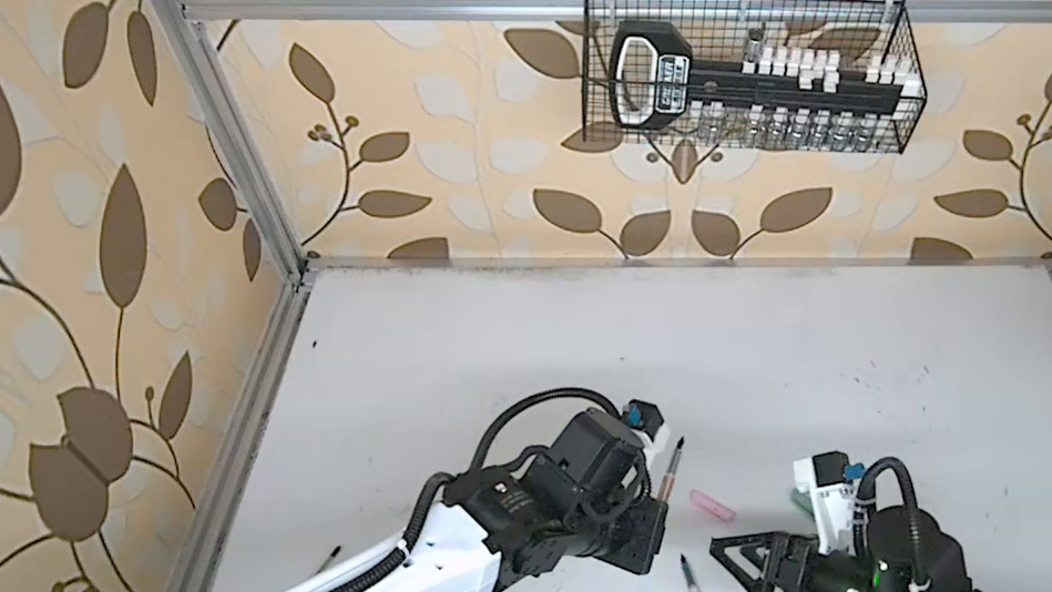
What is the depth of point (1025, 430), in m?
1.042
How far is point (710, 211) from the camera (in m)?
1.189
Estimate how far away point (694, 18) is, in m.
0.935
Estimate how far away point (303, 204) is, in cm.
118.3
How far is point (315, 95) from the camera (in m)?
1.045
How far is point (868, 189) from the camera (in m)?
1.152
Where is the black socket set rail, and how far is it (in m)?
(655, 77), 0.847 m
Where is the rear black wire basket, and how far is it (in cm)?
(680, 55), 82.8 cm
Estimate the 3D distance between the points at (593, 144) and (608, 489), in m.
0.607
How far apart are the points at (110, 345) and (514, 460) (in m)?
0.516
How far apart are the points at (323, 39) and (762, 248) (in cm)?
66.0
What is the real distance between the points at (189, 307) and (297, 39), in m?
0.356
